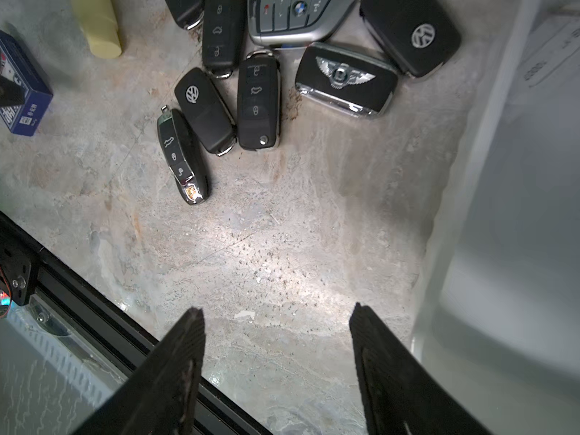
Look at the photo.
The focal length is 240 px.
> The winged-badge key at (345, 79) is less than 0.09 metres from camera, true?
no
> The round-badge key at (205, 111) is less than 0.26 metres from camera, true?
yes
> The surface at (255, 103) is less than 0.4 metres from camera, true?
yes
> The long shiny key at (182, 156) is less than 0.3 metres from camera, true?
yes
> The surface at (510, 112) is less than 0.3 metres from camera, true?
yes
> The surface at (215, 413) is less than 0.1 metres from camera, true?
no
